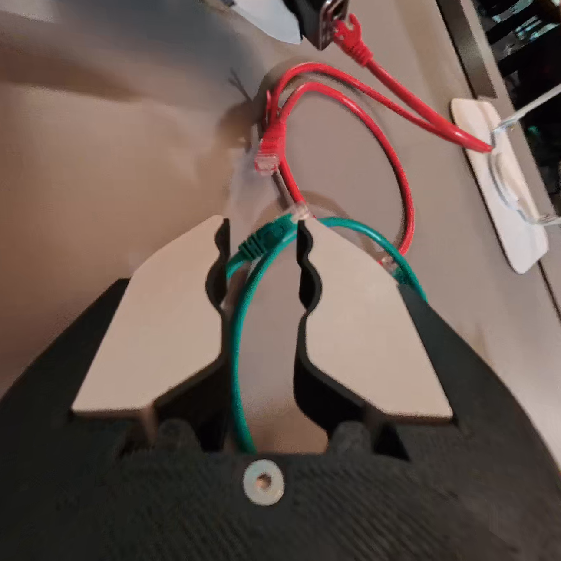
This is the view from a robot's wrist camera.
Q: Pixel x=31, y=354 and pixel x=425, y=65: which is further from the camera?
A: pixel x=425, y=65
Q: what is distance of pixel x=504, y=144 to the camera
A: 49 centimeters
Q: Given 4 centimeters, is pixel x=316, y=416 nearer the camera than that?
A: no
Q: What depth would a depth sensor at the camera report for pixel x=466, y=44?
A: 50 centimeters
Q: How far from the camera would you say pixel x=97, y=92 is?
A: 15 centimeters
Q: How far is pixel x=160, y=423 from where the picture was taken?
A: 7 centimeters
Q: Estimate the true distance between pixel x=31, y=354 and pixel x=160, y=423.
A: 9 centimeters
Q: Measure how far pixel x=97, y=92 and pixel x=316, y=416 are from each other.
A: 17 centimeters
